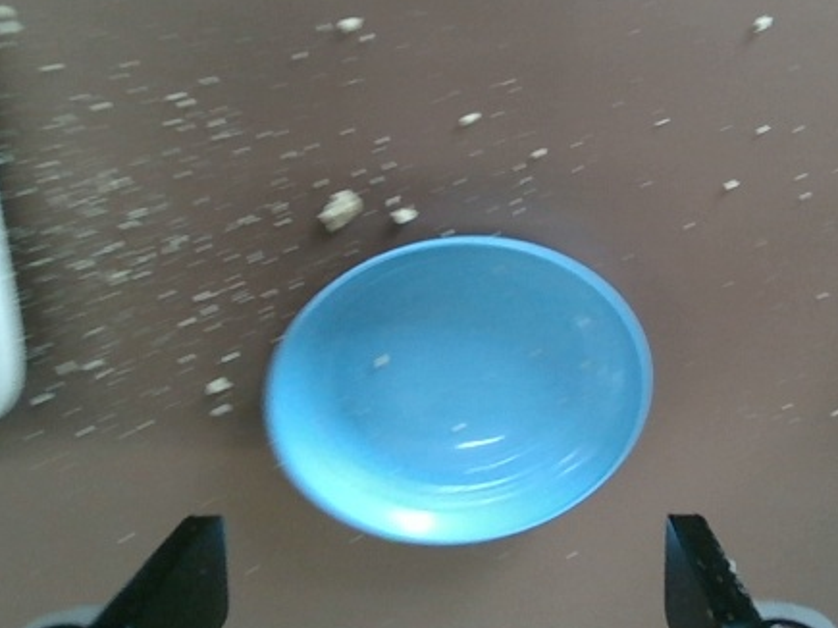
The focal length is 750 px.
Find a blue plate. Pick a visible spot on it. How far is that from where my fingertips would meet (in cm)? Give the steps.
Where the fingertips would meet: pixel (448, 531), depth ~ 16.4 cm
Blue plate: pixel (461, 386), depth ~ 40.8 cm
Forward = object depth - fingertip depth = 40.8 - 16.4 = 24.4 cm
Right of the fingertips ~ -0.8 cm
Down from the fingertips ~ 1.2 cm
Distance = sqrt(forward**2 + right**2 + down**2) = sqrt(24.4**2 + (-0.8)**2 + 1.2**2) = 24.4 cm
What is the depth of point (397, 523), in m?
0.427
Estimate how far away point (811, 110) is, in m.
0.363
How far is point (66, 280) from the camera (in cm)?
35.4
